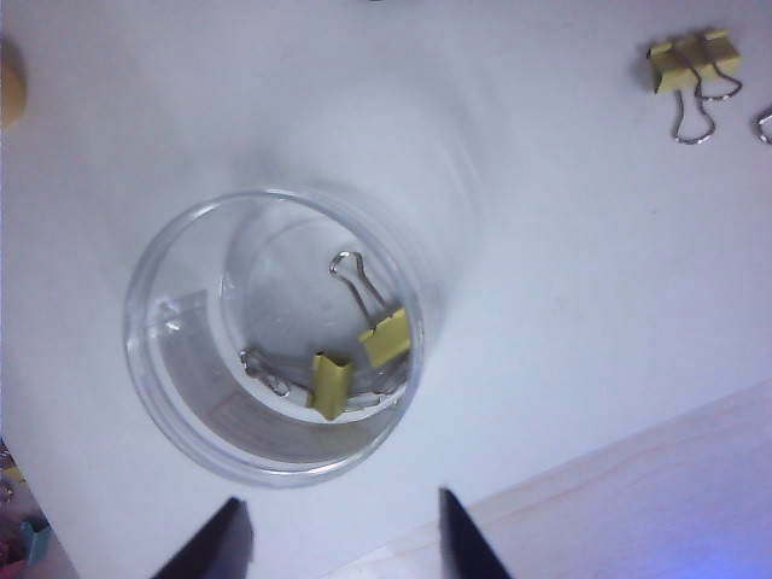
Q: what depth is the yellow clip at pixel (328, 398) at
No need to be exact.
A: 9 inches
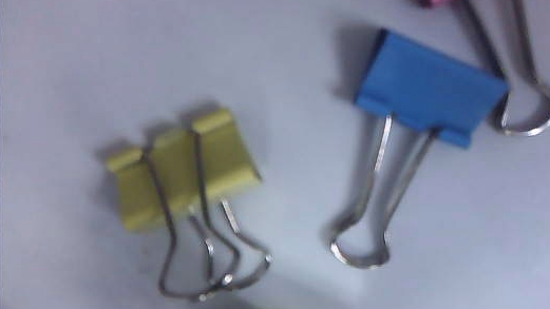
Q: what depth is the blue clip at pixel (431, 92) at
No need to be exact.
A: 4 inches
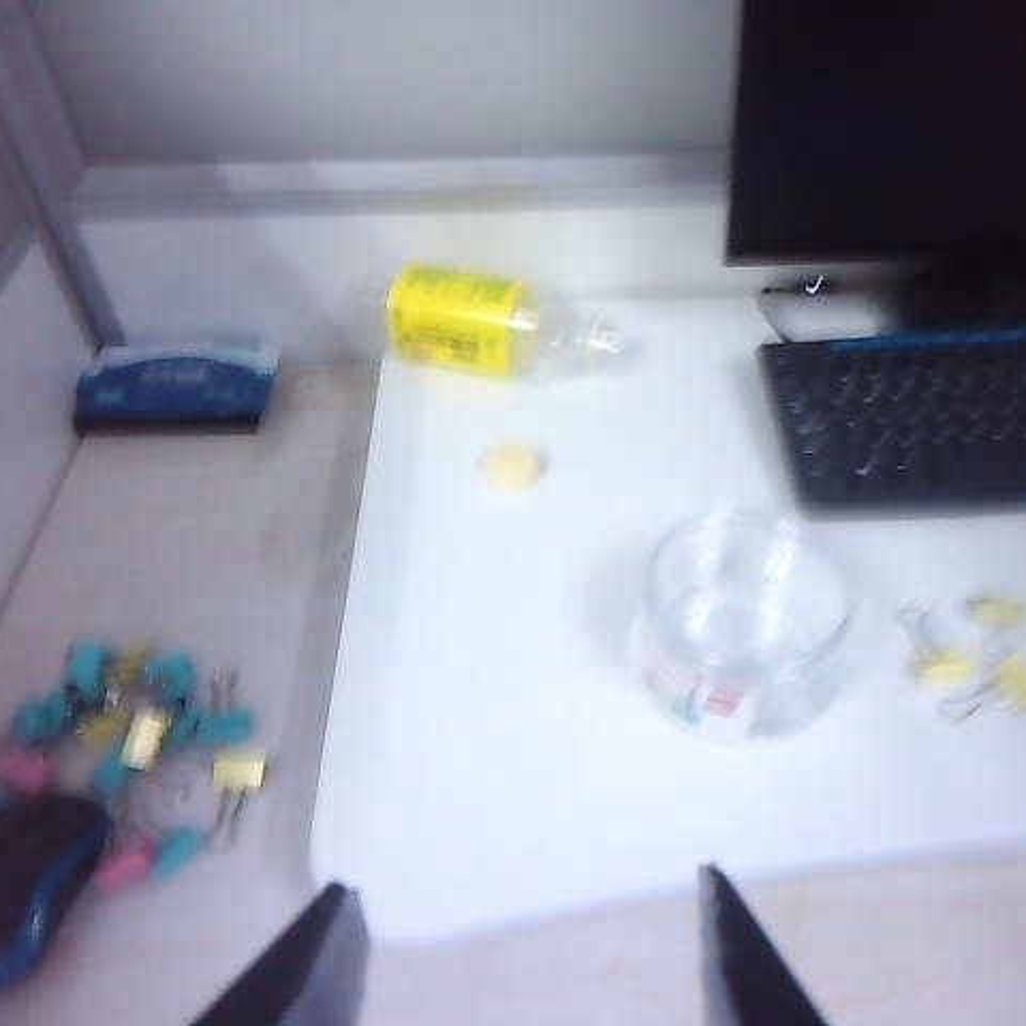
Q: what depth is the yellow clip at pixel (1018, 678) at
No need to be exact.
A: 19 inches
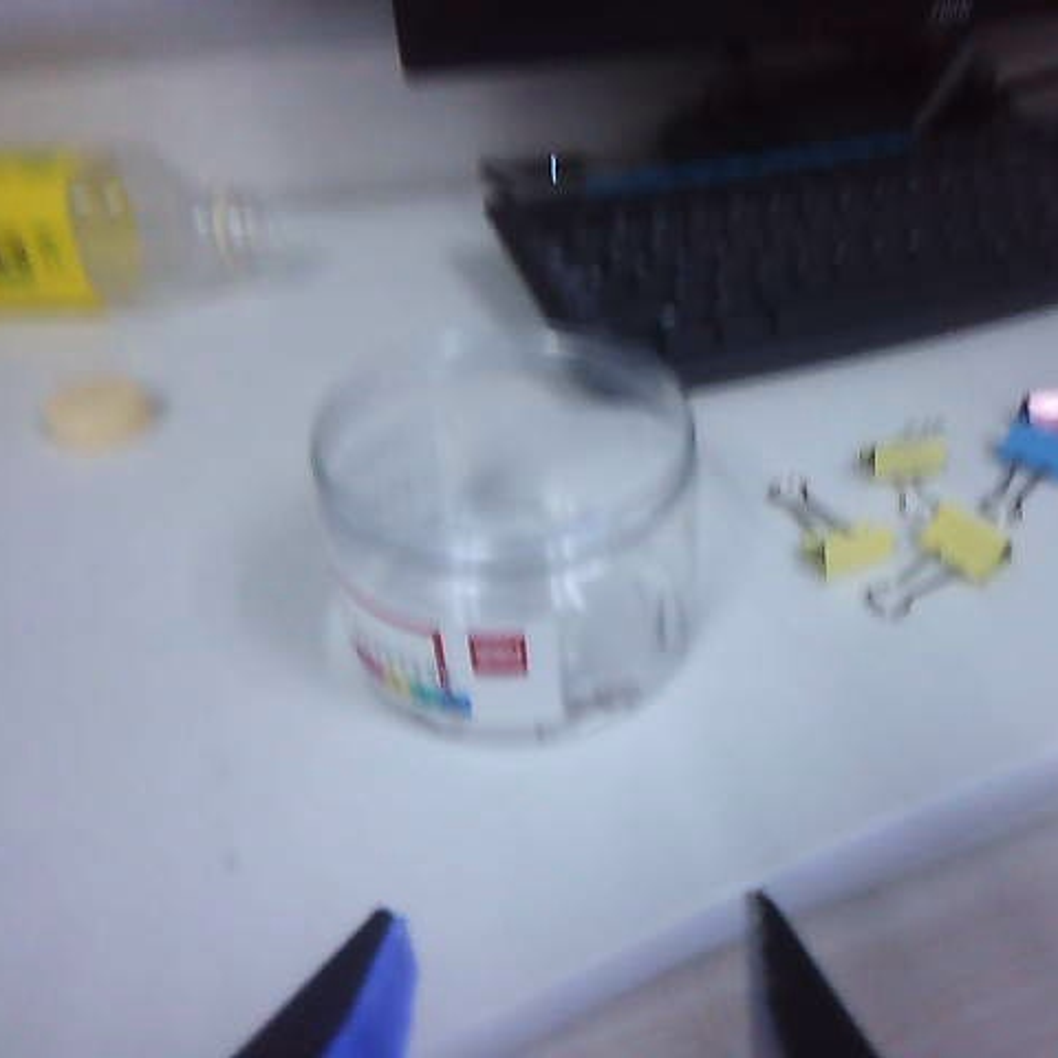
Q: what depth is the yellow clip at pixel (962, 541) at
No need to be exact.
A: 12 inches
